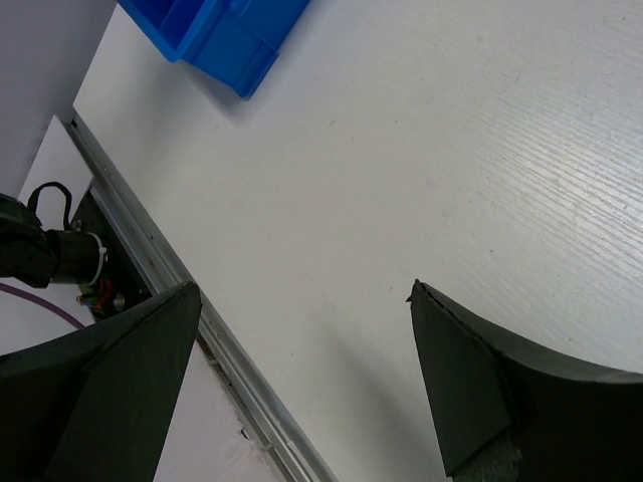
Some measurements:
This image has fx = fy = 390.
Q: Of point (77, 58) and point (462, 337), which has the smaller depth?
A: point (462, 337)
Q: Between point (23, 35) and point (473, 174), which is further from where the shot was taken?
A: point (23, 35)
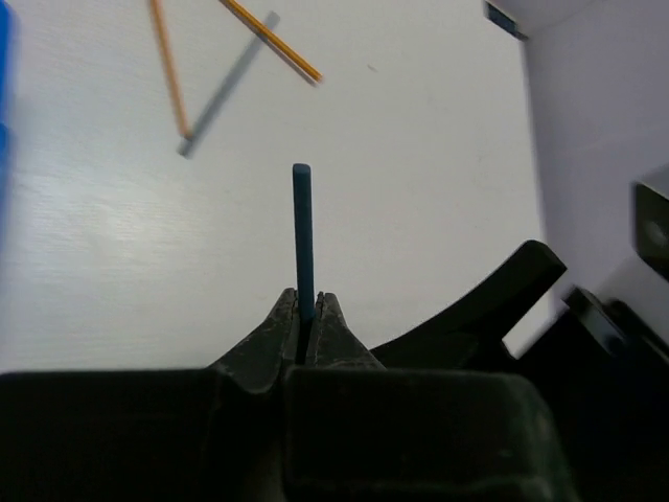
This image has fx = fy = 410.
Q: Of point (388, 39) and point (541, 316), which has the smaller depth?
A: point (388, 39)
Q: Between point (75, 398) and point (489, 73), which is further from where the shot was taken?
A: point (489, 73)
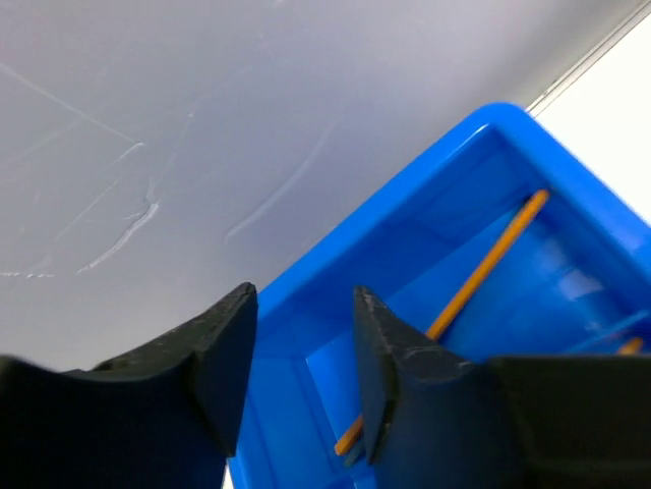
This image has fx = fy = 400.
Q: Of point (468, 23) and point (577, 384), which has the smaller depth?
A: point (577, 384)
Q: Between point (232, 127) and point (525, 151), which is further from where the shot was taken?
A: point (232, 127)
